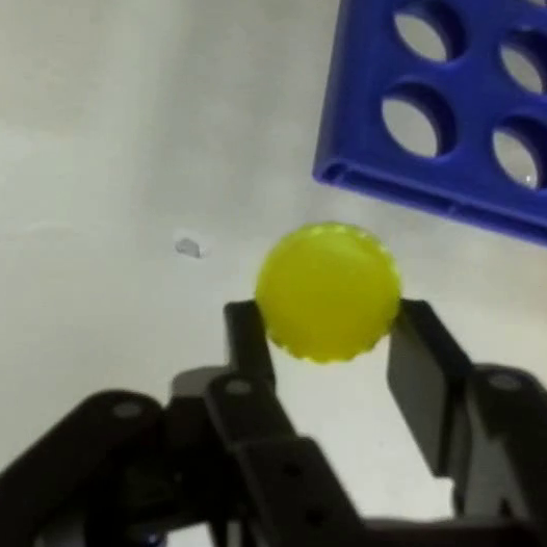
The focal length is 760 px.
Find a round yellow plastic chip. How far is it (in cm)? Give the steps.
Pixel: (330, 284)
Opposite edges: (305, 227), (352, 357)
Apparent span = √((352 - 305)² + (357 - 227)²) = 138 px
True span ≈ 2.9 cm
Distance = focal length · true span / apparent span = 760 · 2.9 / 138 = 16.0 cm
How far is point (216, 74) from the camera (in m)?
0.387
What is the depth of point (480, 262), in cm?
40.5
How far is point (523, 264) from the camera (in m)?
0.412
